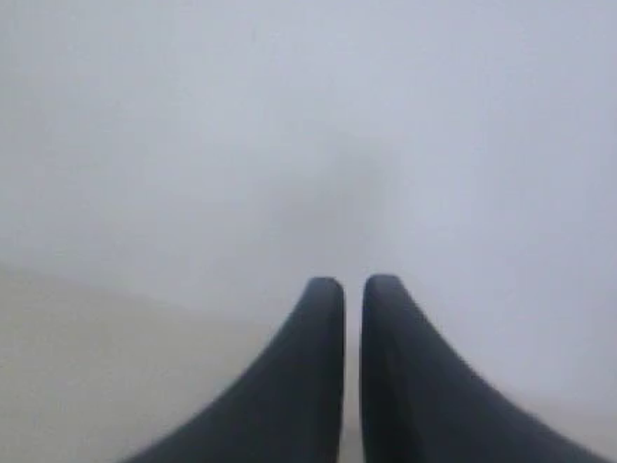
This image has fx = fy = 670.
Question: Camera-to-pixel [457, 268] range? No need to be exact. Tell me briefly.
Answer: The distance between the lens and pixel [457, 268] is 32 inches.

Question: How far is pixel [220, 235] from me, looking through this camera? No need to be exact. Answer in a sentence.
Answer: From where the picture was taken, pixel [220, 235] is about 28 inches away.

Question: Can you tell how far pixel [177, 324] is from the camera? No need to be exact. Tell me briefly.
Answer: The camera is separated from pixel [177, 324] by 27 inches.

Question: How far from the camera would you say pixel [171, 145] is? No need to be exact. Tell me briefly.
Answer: The camera's distance to pixel [171, 145] comes out to 26 inches.

